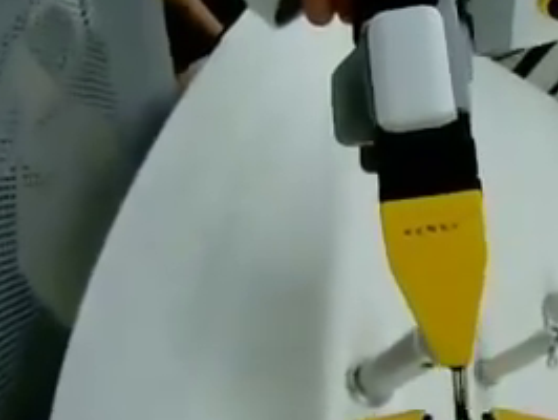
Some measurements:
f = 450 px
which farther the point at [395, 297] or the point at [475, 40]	The point at [395, 297]
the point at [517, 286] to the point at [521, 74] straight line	69.8 centimeters
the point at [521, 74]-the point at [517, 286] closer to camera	The point at [517, 286]
